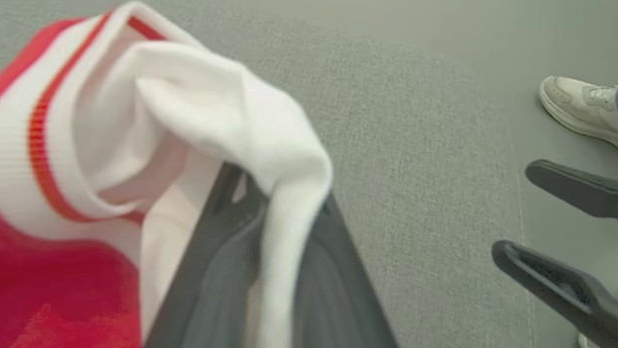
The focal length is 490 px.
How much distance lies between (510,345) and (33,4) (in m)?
0.45

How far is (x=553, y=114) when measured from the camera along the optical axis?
93.4cm

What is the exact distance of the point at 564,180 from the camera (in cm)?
19.6

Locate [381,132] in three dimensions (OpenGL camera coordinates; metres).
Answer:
(0.052, 0.031, -0.358)

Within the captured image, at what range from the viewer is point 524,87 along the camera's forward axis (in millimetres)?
1003

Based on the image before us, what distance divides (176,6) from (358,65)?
0.18 m

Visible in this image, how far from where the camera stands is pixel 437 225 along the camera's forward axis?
0.32 m

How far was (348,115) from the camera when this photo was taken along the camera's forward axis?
1.191ft

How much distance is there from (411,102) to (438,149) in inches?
1.91

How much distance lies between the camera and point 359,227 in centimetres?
30.2

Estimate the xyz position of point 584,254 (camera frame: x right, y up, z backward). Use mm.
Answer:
(393, -113, -745)

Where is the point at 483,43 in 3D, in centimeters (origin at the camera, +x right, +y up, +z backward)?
(38.8, 29.4, -109.0)

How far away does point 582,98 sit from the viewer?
881 millimetres

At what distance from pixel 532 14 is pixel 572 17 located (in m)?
0.10

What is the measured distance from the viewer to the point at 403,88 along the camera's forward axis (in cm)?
39.8

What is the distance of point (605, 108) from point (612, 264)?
27.4 cm

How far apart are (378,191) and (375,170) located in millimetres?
17

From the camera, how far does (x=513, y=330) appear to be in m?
0.29
